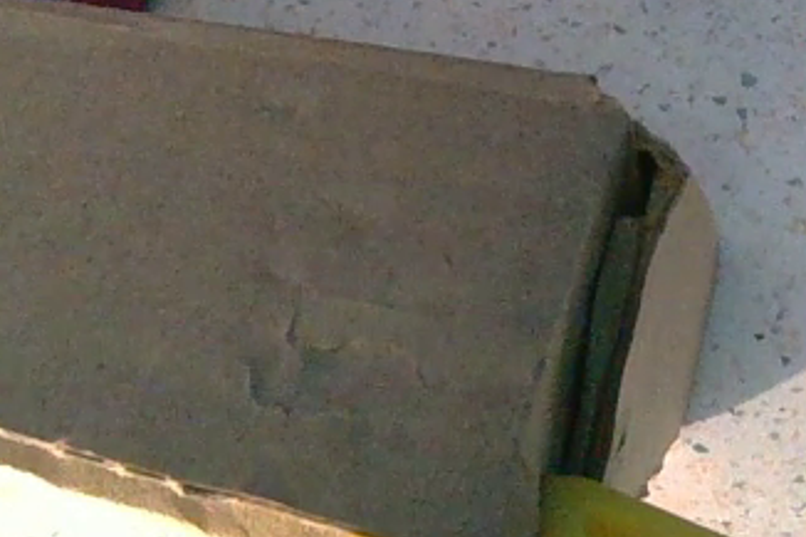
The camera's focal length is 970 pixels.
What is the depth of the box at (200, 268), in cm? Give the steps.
Real size ≈ 4.8 cm
Edge pixels: (166, 509), (235, 27)
Size in the image = √((235 − 166)² + (509 − 27)²) = 487 px
Depth = focal length × real size ÷ size in the image = 970 × 4.8 ÷ 487 = 9.6 cm
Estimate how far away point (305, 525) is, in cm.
8.2
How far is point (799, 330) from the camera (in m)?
0.244
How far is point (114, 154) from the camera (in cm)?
9.8
